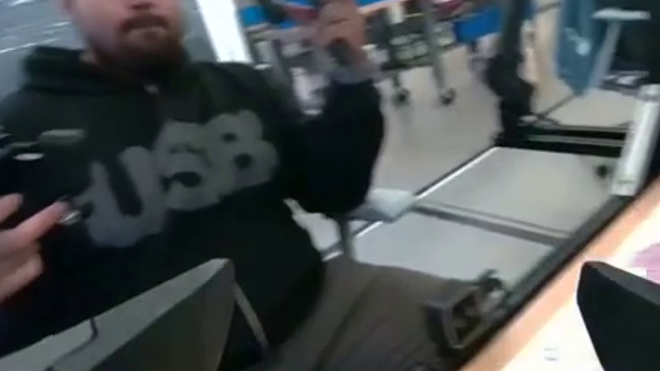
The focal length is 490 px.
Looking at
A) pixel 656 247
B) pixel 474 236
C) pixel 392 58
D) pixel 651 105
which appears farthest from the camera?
pixel 392 58

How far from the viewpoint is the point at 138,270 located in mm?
614

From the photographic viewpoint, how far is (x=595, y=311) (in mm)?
96

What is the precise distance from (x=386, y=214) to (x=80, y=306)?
0.530 m

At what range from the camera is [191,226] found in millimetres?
649

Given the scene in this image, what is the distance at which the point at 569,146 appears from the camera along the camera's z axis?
0.730m

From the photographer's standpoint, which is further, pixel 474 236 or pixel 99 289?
pixel 474 236

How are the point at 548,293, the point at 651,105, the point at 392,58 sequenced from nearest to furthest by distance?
the point at 548,293, the point at 651,105, the point at 392,58

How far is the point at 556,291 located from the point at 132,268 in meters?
0.484

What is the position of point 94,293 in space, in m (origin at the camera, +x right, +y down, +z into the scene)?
(-0.278, 0.128, 0.598)

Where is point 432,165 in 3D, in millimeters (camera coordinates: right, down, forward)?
(660, -127, 3118)

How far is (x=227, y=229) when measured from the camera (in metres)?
0.677

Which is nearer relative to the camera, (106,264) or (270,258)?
(106,264)

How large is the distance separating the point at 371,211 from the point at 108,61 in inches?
20.23

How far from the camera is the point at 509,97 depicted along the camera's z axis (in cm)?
78.7

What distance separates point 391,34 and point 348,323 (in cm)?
404.8

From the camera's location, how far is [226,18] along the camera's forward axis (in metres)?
4.686

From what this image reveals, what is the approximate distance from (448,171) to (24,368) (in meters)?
3.005

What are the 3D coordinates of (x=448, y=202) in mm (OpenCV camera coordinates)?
(644, 89, 2609)

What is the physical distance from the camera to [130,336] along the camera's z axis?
0.233 feet

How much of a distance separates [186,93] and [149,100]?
0.051 meters

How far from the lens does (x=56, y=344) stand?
0.070 m

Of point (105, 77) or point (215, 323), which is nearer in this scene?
point (215, 323)
